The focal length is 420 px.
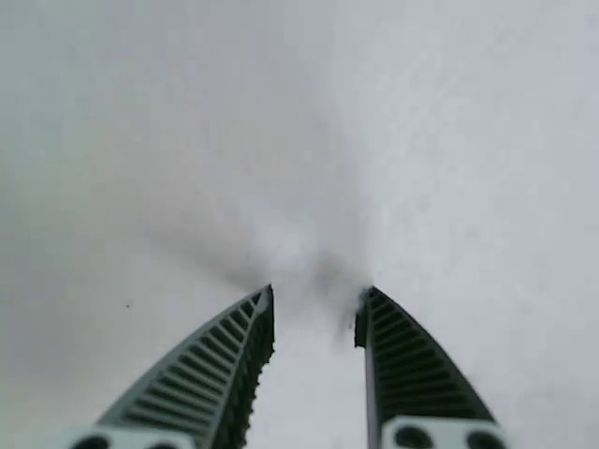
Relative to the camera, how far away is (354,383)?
5.80 inches

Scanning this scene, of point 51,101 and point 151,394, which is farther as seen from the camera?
point 51,101

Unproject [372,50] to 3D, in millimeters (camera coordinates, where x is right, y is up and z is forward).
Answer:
(20, 48, 117)

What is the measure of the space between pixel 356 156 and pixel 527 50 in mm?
56

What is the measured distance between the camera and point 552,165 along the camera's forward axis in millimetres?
129

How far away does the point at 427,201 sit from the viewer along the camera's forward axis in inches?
5.12

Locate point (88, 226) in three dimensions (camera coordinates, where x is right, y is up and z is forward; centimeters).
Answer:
(-6.3, 0.0, 12.6)

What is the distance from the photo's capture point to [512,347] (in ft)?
0.482

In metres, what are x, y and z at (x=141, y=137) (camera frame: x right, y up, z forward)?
(-0.045, 0.025, 0.120)

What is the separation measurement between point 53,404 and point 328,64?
0.141 m

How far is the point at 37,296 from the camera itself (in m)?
0.131

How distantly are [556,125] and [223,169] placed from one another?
10.0cm

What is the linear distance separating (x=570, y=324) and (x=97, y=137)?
16.3 centimetres

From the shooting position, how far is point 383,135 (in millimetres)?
124

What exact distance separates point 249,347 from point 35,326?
0.079 meters

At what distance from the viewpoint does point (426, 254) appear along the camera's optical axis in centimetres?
13.5

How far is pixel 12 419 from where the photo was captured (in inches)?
5.65

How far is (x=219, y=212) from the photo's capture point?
5.01 inches

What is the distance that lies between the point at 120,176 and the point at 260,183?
0.132ft

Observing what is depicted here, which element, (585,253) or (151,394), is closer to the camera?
(151,394)

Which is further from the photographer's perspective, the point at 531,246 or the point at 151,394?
the point at 531,246
